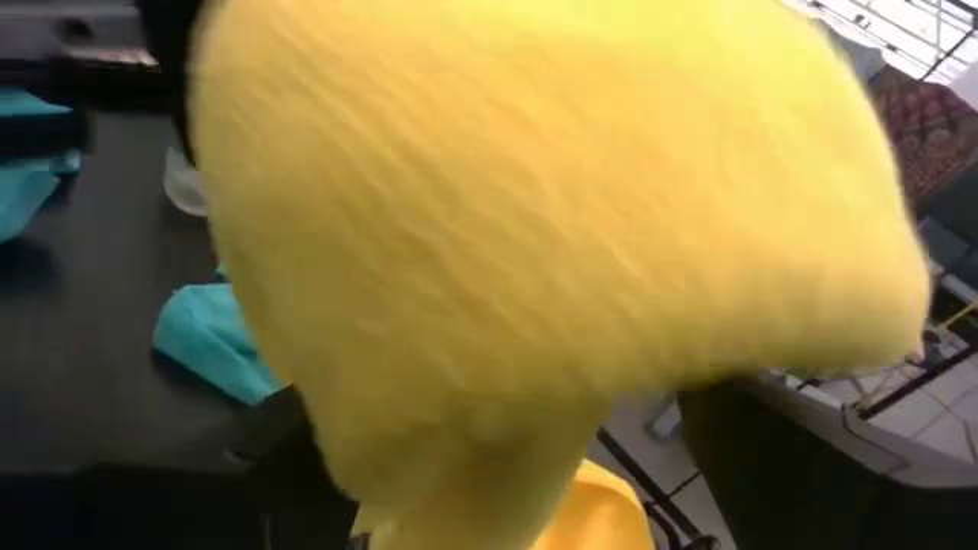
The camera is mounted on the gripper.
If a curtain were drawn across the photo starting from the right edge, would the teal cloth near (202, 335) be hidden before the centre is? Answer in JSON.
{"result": "no"}
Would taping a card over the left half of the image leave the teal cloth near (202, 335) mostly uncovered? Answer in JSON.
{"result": "no"}
